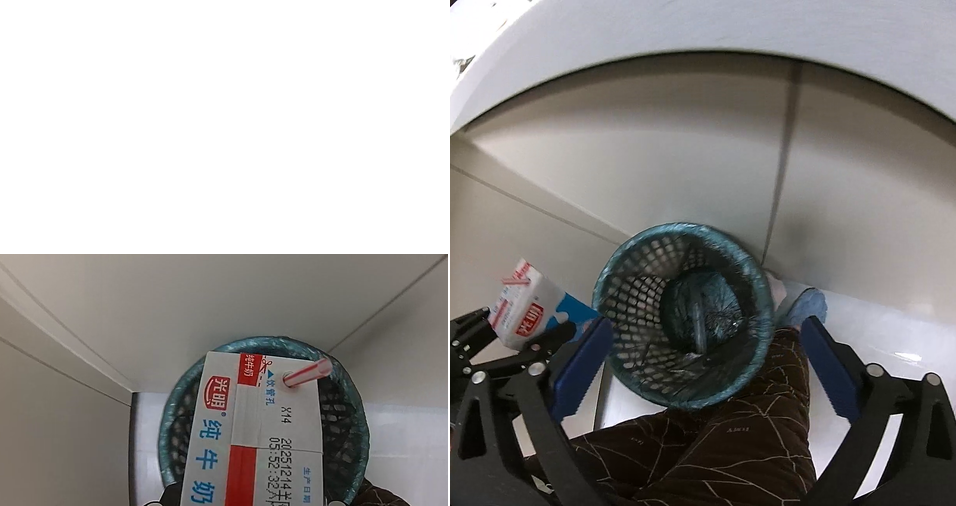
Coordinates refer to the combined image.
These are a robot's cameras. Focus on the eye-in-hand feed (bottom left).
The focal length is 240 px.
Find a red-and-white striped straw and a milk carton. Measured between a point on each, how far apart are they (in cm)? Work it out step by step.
Red-and-white striped straw: at (307, 373), depth ≈ 6.8 cm
Milk carton: at (252, 463), depth ≈ 6.5 cm
Difference in the image plane ≈ 3.0 cm
Depth difference = 6.8 - 6.5 = 0.3 cm
Distance = √(difference in the image plane² + depth difference²) = √(3.0² + 0.3²) = 3.0 cm
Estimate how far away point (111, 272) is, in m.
0.15
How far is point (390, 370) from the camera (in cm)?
38.6
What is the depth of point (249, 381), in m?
0.08
